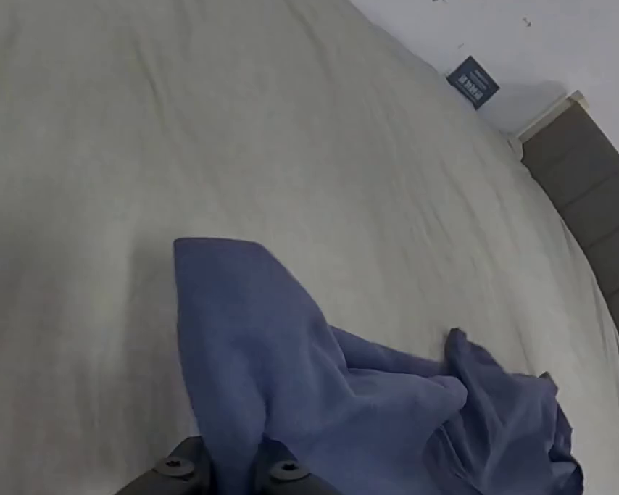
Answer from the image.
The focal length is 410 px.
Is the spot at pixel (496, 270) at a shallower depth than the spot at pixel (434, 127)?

yep

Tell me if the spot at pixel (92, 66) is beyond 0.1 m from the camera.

yep

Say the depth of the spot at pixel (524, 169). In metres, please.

1.179

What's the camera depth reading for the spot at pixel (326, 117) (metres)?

0.380

